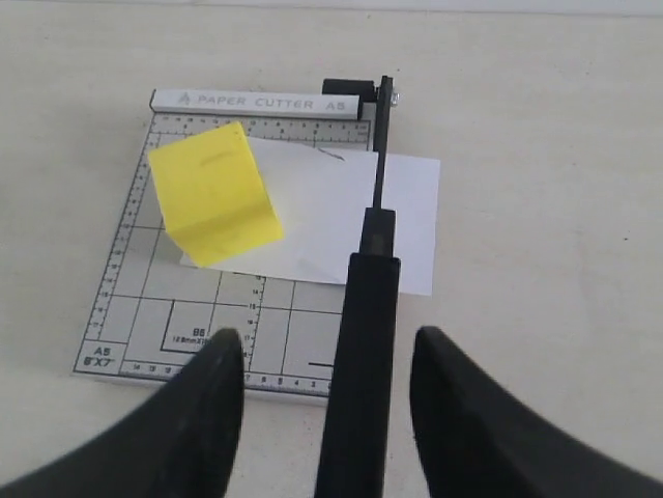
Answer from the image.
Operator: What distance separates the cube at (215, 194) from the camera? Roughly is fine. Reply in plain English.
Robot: From where the picture was taken, the cube at (215, 194) is about 30 cm away.
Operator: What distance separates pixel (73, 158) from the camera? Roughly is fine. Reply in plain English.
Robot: From where the picture was taken, pixel (73, 158) is about 44 cm away.
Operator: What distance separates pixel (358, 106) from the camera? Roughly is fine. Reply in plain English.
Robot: From where the picture was taken, pixel (358, 106) is about 39 cm away.
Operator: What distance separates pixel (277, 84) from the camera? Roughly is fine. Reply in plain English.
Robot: From where the picture was taken, pixel (277, 84) is about 46 cm away.
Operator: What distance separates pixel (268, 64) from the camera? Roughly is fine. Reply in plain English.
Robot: From where the picture was taken, pixel (268, 64) is about 47 cm away.
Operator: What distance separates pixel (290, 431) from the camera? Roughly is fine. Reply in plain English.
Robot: From where the picture was taken, pixel (290, 431) is about 33 cm away.
